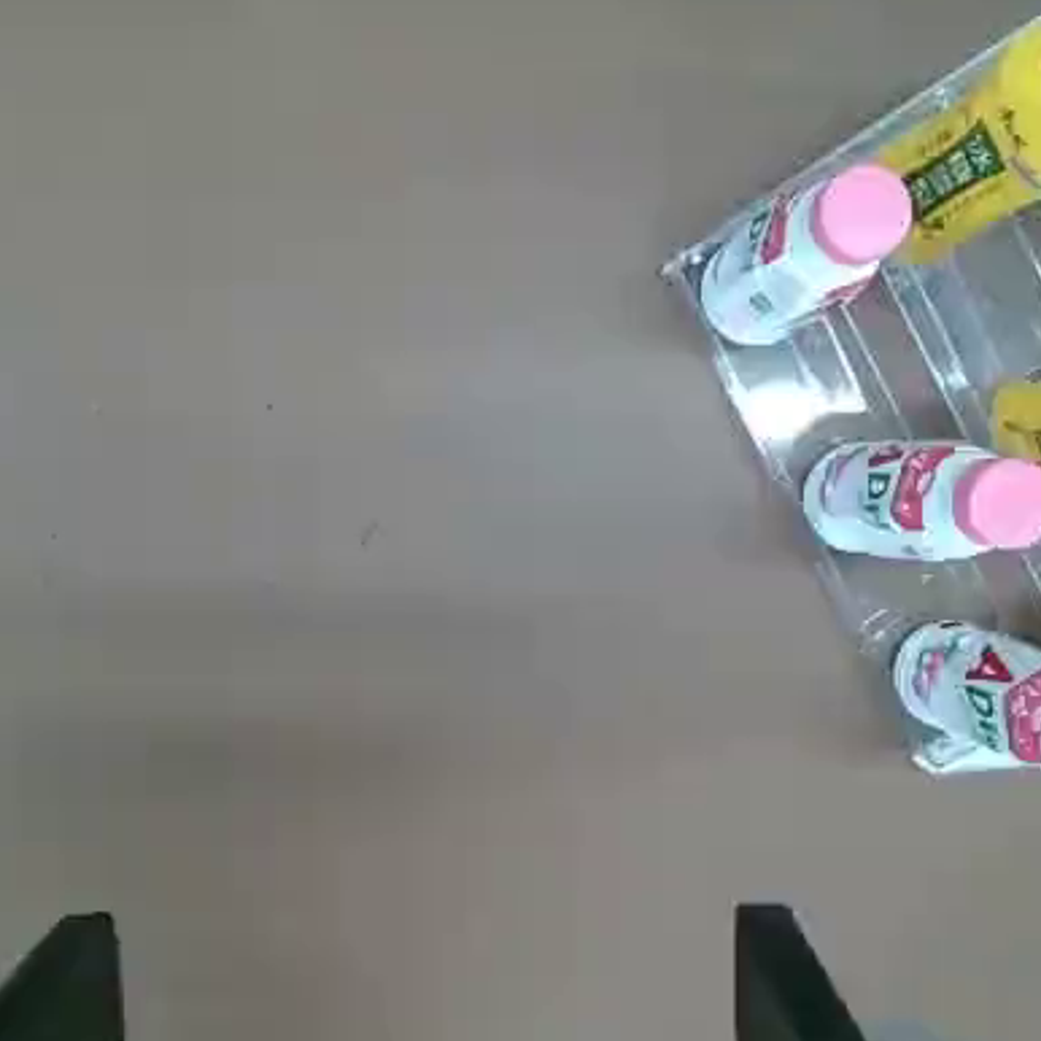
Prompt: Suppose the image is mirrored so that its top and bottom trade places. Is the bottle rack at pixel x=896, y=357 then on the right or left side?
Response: right

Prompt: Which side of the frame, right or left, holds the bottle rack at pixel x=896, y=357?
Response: right

